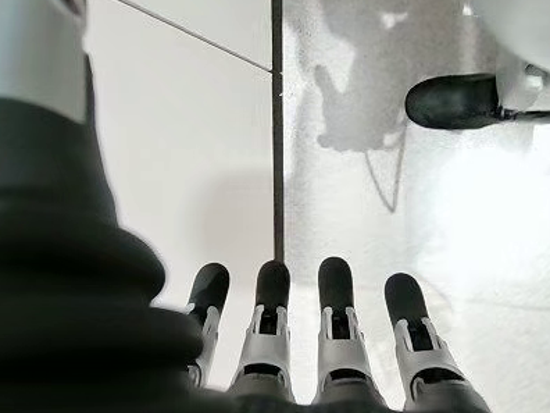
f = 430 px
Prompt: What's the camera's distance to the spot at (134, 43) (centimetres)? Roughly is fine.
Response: 32 centimetres

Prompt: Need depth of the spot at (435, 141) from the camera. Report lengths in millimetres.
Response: 578 millimetres

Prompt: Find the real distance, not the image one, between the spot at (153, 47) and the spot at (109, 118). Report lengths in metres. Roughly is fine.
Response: 0.08 metres

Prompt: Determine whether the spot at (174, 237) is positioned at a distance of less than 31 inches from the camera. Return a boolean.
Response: true

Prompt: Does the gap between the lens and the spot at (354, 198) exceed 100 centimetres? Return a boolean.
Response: false

